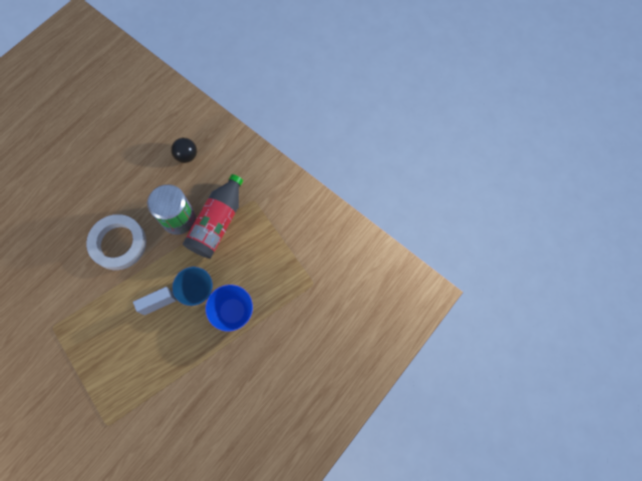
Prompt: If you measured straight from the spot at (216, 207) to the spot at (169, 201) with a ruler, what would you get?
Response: 9.5 cm

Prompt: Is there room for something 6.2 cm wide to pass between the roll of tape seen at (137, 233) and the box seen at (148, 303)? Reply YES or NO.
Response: YES

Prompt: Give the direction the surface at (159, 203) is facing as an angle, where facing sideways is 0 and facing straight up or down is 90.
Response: 90°

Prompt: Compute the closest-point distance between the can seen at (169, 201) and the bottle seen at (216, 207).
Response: 1.2 cm

